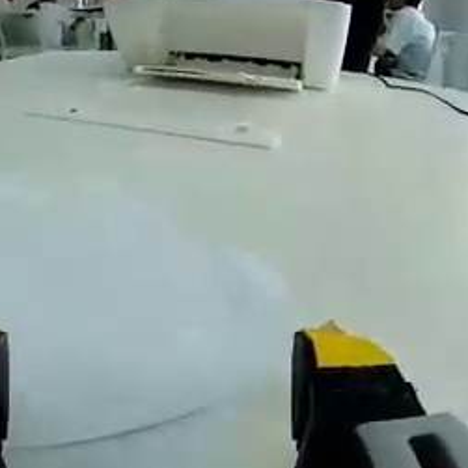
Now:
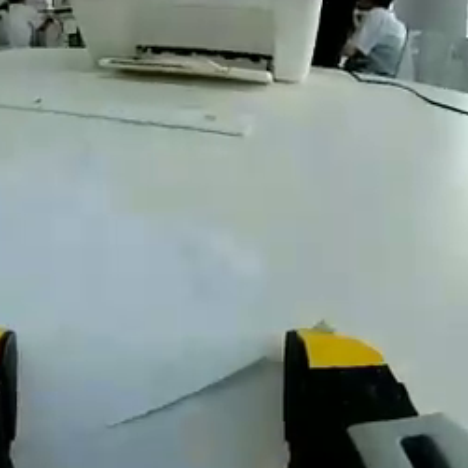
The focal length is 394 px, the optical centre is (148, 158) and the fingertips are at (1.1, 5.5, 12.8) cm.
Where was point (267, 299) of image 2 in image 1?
[290, 307]
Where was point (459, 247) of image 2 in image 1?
out of view
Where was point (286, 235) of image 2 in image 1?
[311, 247]
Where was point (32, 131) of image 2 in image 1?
[61, 141]
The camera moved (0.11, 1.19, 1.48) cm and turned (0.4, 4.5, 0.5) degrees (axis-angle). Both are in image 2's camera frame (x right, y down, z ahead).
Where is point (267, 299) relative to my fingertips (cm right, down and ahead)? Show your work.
Same point in image 1: (290, 307)
Lens distortion: too large to triangulate
Estimated depth ≈ 14.1 cm
Right of the camera ≈ 4.6 cm
Down from the camera ≈ 5.5 cm
From the fingertips = (right, down, depth) − fingertips = (4.6, 5.5, 14.1) − (1.1, 5.5, 12.8) = (3.5, 0.0, 1.3) cm
Between the fingers? maybe
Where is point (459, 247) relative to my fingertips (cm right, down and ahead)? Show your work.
Same point in image 1: out of view, so can't triangulate
Estimated depth ≈ 16.1 cm
Right of the camera ≈ 16.9 cm
Down from the camera ≈ 4.8 cm
From the fingertips = (right, down, depth) − fingertips = (16.9, 4.8, 16.1) − (1.1, 5.5, 12.8) = (15.8, -0.7, 3.3) cm
Between the fingers? no
